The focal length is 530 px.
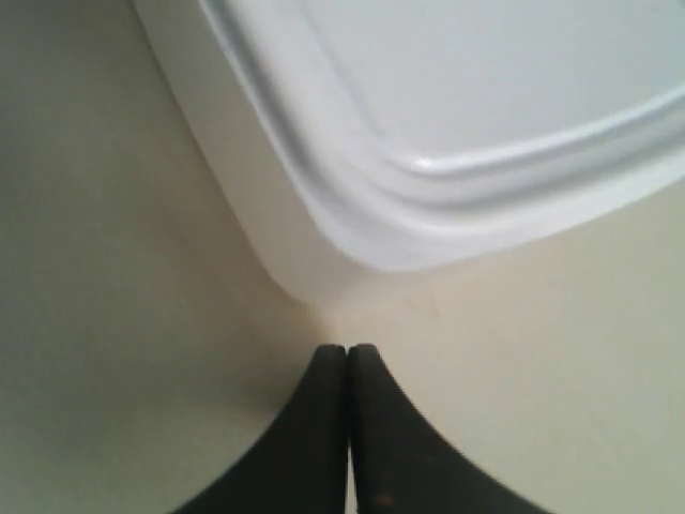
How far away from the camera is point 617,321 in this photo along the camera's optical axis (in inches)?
6.93

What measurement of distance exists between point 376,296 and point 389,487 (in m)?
0.089

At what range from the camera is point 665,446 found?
162mm

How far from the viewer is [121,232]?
0.456ft

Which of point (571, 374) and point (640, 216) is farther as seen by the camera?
point (640, 216)

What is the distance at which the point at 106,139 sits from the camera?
148mm

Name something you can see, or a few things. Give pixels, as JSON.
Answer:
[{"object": "white container", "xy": [322, 258]}]

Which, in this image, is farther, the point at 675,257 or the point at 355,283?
the point at 675,257

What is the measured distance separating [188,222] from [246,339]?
3.6cm

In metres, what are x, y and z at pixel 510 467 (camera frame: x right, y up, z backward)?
(0.046, -0.063, -0.145)

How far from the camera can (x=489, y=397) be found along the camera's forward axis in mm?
151

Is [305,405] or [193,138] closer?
[305,405]

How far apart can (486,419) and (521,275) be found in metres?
0.049

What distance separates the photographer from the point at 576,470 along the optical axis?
0.150 meters

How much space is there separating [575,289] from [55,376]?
0.504ft

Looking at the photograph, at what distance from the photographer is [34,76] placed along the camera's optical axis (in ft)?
0.489

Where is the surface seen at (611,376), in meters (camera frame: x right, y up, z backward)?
(0.084, -0.043, -0.166)

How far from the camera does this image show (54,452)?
0.380 feet
